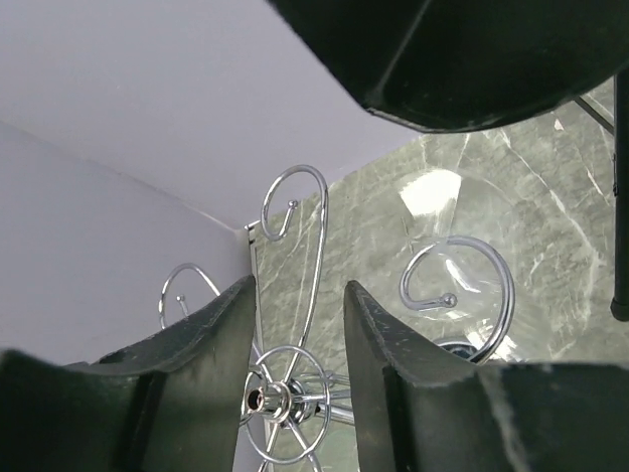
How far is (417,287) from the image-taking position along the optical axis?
1.705 ft

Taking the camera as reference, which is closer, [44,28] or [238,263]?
[44,28]

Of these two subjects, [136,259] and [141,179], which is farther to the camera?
[141,179]

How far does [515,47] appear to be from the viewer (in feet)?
0.20

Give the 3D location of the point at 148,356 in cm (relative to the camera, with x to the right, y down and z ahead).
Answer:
(-3.2, 2.3, 7.6)

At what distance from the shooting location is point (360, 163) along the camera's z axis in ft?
2.11

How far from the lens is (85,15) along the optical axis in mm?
400

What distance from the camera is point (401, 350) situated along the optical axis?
8.2 cm

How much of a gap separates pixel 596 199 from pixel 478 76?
1.514 feet

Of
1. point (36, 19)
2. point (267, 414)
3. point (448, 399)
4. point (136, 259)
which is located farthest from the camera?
point (136, 259)

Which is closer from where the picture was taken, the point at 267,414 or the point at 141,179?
the point at 267,414

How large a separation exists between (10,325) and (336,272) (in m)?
0.41

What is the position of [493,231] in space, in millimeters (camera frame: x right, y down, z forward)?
(221, -5, 483)

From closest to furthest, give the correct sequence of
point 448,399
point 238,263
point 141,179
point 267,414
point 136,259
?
point 448,399
point 267,414
point 136,259
point 141,179
point 238,263

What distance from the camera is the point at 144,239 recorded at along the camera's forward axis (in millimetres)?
595

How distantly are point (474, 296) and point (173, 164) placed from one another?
0.47 meters

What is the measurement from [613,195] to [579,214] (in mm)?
37

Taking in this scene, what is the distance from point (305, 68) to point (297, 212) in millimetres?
269

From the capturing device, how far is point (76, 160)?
555mm

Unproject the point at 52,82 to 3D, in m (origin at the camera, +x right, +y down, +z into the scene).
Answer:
(-0.306, -0.180, 0.459)

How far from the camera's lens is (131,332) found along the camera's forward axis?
0.52 meters

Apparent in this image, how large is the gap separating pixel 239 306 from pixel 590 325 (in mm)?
417

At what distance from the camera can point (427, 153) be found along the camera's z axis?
1.895 ft
